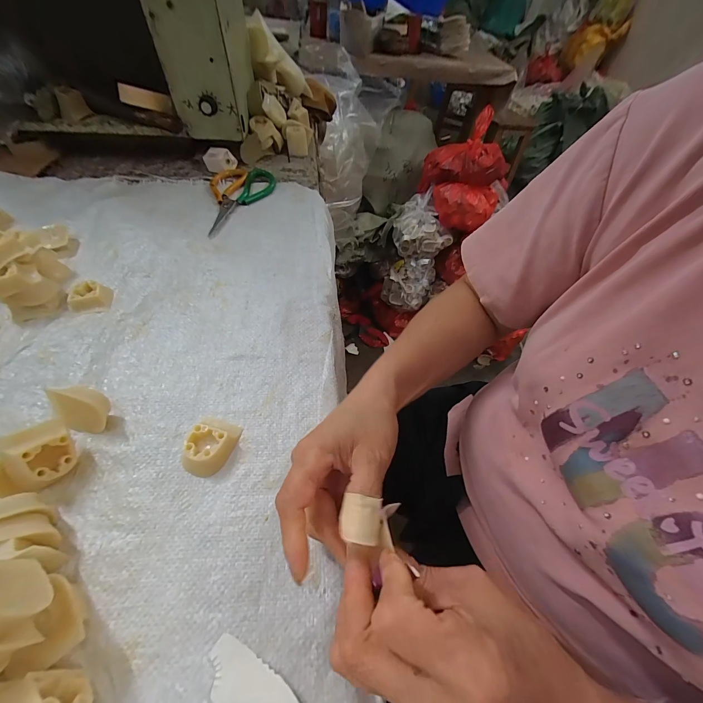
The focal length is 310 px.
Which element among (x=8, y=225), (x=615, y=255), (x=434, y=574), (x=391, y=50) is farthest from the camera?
(x=391, y=50)

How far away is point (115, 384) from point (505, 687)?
13.75 inches

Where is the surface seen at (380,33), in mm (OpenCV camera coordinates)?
(117, -1295, 1271)

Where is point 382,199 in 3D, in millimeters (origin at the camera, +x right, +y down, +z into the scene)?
(124, -608, 1249)

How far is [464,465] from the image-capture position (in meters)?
0.34

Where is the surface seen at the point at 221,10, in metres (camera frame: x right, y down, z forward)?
(-0.177, -0.465, 0.425)

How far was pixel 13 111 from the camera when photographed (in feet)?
1.60

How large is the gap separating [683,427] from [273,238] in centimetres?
44.5

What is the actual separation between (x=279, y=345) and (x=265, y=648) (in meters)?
0.24

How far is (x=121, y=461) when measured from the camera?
0.26 m

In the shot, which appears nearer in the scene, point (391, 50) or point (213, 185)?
point (213, 185)

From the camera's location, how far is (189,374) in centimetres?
31.0

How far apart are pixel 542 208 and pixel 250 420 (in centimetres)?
29.9

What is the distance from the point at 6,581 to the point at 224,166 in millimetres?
586

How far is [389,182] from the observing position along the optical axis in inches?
49.86

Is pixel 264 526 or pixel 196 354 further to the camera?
pixel 196 354

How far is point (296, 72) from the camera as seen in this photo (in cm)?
66.7

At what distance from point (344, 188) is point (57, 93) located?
0.71m

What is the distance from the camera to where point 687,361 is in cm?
16.6

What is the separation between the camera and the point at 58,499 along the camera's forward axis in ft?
0.78

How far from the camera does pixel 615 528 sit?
0.18 meters

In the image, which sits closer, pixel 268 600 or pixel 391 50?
pixel 268 600

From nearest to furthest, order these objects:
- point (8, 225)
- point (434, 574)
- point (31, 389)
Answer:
point (434, 574)
point (31, 389)
point (8, 225)
